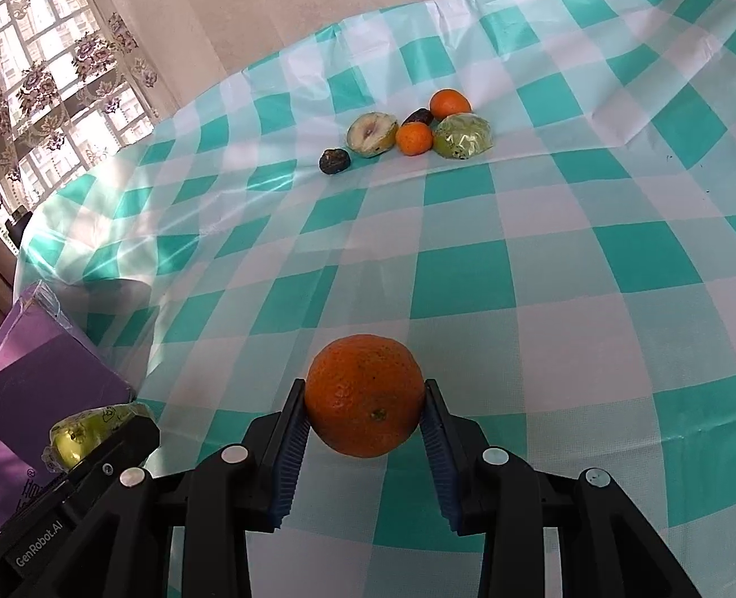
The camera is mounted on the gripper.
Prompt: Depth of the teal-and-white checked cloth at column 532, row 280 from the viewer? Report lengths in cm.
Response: I'd say 17.2 cm.

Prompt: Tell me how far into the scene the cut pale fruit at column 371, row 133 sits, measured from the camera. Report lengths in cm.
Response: Looks like 36.4 cm.

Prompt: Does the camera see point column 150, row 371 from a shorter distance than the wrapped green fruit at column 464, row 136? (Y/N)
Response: Y

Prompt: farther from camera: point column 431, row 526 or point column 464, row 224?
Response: Point column 464, row 224 is the more distant one.

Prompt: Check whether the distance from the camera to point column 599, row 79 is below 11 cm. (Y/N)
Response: N

